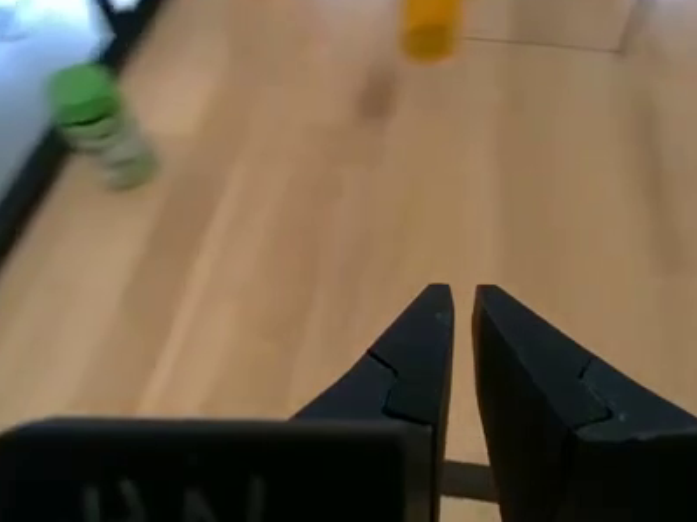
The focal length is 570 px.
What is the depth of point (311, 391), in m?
0.378
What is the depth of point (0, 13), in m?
1.989
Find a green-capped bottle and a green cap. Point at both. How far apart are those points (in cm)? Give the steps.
Green-capped bottle: pixel (95, 121), depth ≈ 41.7 cm
Green cap: pixel (82, 88), depth ≈ 40.9 cm
Offset in the image plane ≈ 2.3 cm
Depth offset = 41.7 - 40.9 = 0.8 cm
Total distance = √(offset in the image plane² + depth offset²) = √(2.3² + 0.8²) = 2.4 cm
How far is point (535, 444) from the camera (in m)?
0.068
